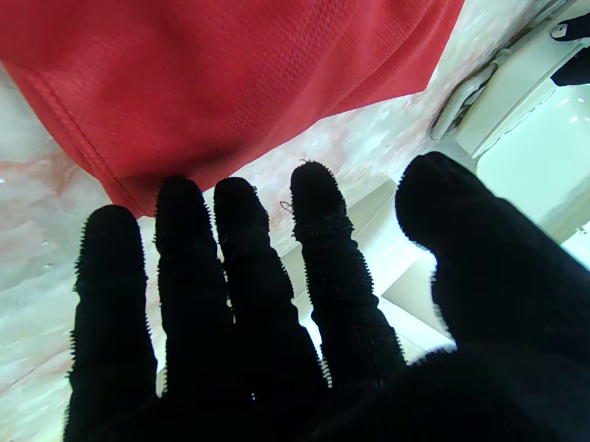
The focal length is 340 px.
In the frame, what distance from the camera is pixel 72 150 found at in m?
0.105

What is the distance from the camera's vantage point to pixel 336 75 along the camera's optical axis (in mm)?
153

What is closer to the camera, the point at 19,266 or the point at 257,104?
the point at 257,104

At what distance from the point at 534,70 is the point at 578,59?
0.044m

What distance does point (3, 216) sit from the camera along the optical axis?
0.129 m

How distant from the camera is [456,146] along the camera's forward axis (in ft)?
2.076

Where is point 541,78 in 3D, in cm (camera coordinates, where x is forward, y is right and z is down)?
(40.5, 28.6, -16.7)

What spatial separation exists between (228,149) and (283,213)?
0.244 metres

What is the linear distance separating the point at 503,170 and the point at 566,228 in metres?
0.146

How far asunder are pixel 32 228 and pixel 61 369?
0.213 metres

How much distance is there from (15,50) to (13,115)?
0.051m

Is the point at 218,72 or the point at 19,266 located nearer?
the point at 218,72

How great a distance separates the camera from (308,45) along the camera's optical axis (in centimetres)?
10.8

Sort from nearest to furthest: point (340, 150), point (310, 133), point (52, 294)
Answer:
point (52, 294)
point (310, 133)
point (340, 150)

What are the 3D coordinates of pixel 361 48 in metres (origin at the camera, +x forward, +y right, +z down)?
(0.148, 0.029, -0.075)

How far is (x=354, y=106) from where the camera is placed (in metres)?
0.217

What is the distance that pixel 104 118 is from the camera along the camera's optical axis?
0.094 metres

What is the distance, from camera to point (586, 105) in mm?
628

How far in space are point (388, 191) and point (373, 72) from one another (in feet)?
1.466

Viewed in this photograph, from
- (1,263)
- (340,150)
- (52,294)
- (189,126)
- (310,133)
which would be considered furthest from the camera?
(340,150)

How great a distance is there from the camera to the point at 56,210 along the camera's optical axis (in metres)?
0.147

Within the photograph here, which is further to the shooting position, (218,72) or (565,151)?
(565,151)

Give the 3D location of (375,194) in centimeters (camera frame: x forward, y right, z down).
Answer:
(58.7, 13.8, -4.6)
